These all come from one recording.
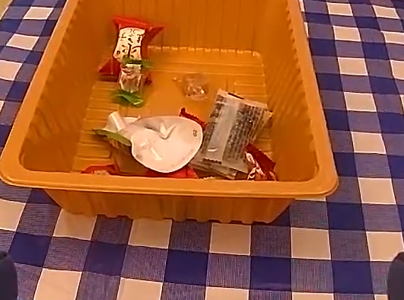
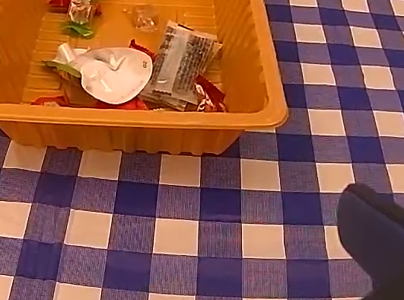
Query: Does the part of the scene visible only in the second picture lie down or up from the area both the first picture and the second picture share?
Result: Down.
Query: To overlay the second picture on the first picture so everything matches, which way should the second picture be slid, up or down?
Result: Down.
